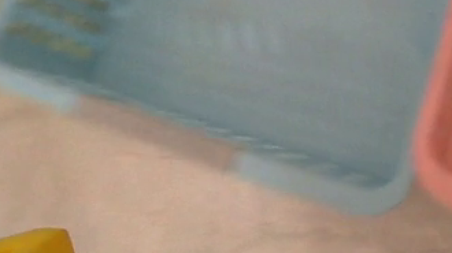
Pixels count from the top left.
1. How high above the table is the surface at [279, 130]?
0.0 centimetres.
